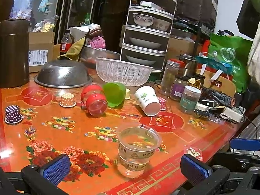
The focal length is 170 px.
When you look at this picture and think about how far things are from the camera, which would you say is nearer, the white paper cup at (x=147, y=101) or the white basket at (x=123, y=71)?
The white paper cup sits closer.

What's the minimum gripper opening that fits around the white paper cup at (x=147, y=101)? Give it in millimetres. No need to be exact.
Roughly 59 millimeters.

Need to know how long the white paper cup at (x=147, y=101) is before moving on. Give it in millimetres. No need to be exact.
Probably 98 millimeters.

